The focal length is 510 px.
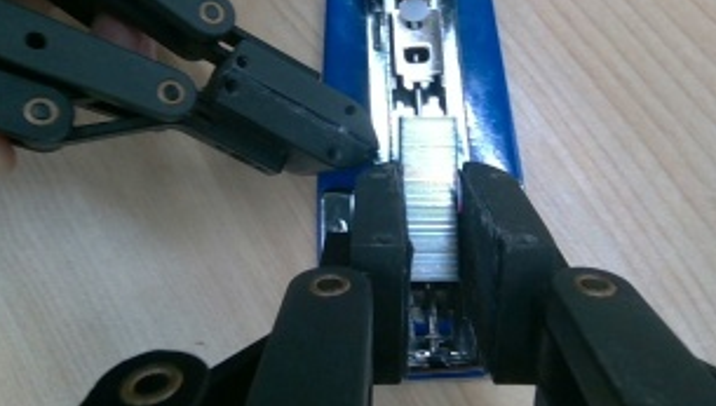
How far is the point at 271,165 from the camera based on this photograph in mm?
118

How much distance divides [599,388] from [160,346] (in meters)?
0.126

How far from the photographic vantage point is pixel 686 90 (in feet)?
0.485

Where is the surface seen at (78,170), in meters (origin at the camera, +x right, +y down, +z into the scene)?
(-0.085, -0.010, 0.160)

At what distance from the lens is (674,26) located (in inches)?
5.98

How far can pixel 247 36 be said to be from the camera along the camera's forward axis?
109 mm

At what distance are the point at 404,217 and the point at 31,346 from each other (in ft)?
0.419

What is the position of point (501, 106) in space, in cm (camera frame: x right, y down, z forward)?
(4.0, -2.7, 14.0)

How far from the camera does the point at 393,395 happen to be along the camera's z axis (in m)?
0.140

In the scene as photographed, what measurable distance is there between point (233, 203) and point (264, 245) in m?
0.016

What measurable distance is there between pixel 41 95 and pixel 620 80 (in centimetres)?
14.9

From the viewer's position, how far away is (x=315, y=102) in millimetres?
114

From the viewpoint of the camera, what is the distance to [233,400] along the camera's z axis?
6.4cm

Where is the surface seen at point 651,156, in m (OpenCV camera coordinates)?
(0.087, -0.014, 0.145)

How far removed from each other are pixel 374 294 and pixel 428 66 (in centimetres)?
6.9

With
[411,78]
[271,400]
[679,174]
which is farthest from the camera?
[679,174]

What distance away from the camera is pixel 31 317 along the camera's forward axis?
153mm

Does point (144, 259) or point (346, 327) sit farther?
point (144, 259)

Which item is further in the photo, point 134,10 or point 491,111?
point 491,111

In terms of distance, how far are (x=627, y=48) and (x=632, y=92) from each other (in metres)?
0.015

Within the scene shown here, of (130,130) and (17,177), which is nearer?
(130,130)

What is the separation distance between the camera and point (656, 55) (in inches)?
5.93

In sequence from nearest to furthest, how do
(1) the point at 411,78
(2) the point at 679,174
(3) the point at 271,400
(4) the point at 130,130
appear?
(3) the point at 271,400 < (4) the point at 130,130 < (1) the point at 411,78 < (2) the point at 679,174
